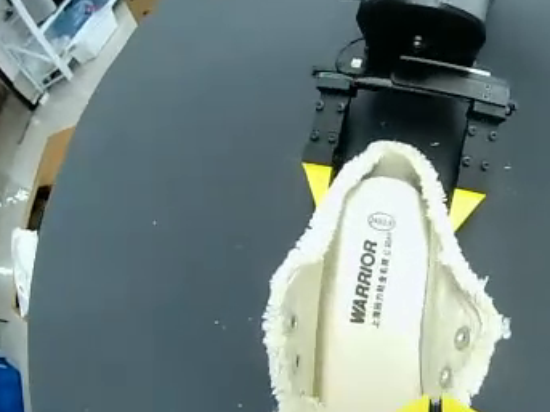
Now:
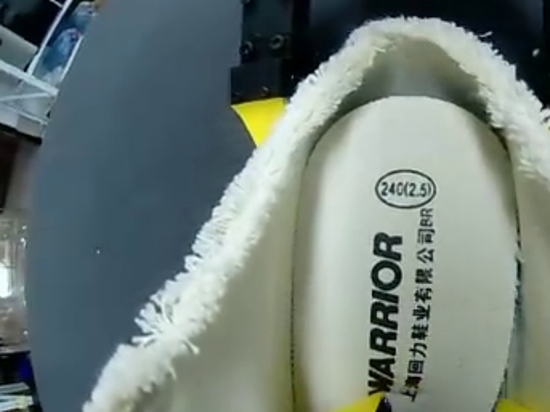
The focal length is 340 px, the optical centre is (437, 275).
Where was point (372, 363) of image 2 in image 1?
[355, 302]
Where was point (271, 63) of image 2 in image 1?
[327, 147]
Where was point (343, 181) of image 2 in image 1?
[351, 214]
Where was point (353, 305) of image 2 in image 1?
[347, 271]
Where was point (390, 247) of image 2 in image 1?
[371, 247]
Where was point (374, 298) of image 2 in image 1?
[360, 270]
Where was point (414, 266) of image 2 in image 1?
[381, 257]
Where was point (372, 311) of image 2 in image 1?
[359, 276]
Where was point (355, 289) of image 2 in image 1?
[349, 264]
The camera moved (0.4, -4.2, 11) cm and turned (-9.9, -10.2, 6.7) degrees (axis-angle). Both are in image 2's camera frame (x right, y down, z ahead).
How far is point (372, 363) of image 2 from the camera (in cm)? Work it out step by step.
In image 1: (355, 302)
Lens distortion: small
With the camera's turn undone = (355, 302) rotated by (9.9, 10.2, -6.7) degrees = (417, 249)
Parallax in y = 249 - 363 = -114 px
Pixels from centre = 249 - 275 = -26 px
Depth = (focal length * move down - pixels from centre * move ahead) / parallax = (340 * (-4.2) - (-26) * 11) / (-114) = (-1428 - (-286)) / (-114) = -1142 / (-114) = 10.0 cm
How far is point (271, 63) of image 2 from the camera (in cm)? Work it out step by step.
In image 1: (327, 147)
Lens distortion: too large to triangulate
Depth by eye ~ 7.9 cm
